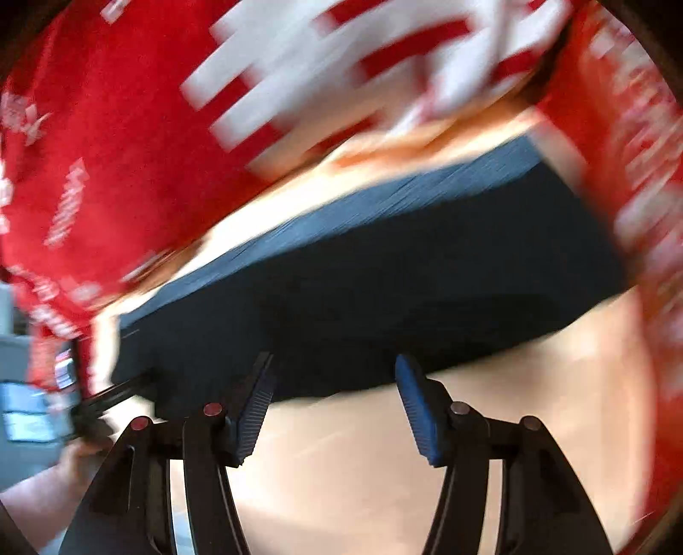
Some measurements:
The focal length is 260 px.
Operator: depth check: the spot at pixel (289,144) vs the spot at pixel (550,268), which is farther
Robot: spot at pixel (289,144)
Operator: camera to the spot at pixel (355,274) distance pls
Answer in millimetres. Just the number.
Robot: 221
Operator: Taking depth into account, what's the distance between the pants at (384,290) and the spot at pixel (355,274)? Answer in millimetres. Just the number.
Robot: 29
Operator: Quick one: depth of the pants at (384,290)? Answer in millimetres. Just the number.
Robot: 208
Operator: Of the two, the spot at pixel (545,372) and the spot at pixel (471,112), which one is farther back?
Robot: spot at pixel (471,112)
